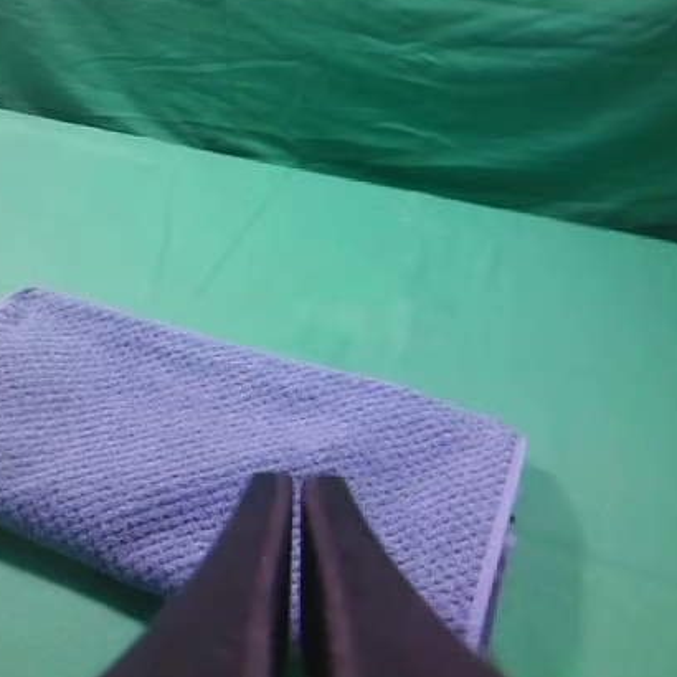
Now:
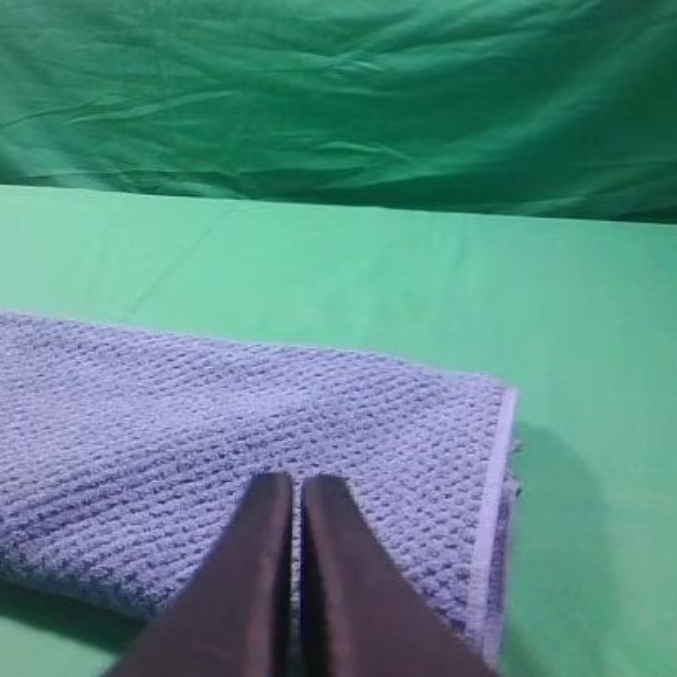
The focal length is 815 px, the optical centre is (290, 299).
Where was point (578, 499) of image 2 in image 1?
[564, 543]
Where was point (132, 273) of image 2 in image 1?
[195, 249]
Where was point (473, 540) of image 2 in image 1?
[472, 599]
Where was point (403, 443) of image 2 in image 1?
[425, 489]
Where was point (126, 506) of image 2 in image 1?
[197, 523]
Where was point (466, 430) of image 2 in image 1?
[479, 485]
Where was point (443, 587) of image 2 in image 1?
hidden
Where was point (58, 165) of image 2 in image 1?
[123, 108]
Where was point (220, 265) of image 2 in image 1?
[274, 249]
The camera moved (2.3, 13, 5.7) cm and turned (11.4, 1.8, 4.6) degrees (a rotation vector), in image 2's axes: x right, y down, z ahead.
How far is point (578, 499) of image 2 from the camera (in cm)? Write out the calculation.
Same point in image 1: (564, 543)
Lens distortion: small
With the camera's turn undone = (564, 543) rotated by (-11.4, -1.8, -4.6) degrees = (584, 705)
Parallax in y = 705 - 499 = 206 px
Pixels from centre = 705 - 299 = 406 px
Depth = (focal length * move down - pixels from centre * move ahead) / parallax = (815 * 13 - 406 * 5.7) / 206 = (10595 - 2314.2) / 206 = 8280.8 / 206 = 40.2 cm
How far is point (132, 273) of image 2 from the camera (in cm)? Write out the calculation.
Same point in image 1: (195, 249)
Lens distortion: small
With the camera's turn undone = (195, 249) rotated by (-11.4, -1.8, -4.6) degrees = (171, 421)
Parallax in y = 421 - 273 = 148 px
Pixels from centre = 421 - 299 = 122 px
Depth = (focal length * move down - pixels from centre * move ahead) / parallax = (815 * 13 - 122 * 5.7) / 148 = (10595 - 695.4) / 148 = 9899.6 / 148 = 66.9 cm
